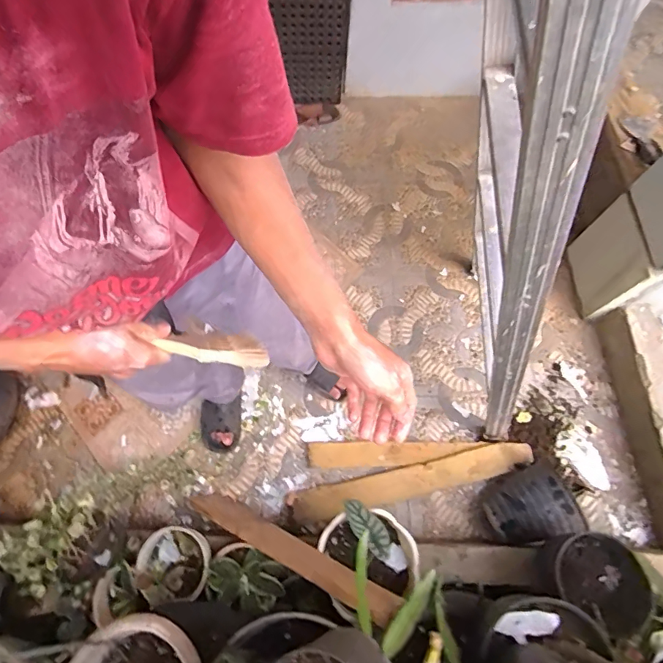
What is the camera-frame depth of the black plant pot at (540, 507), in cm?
112.6
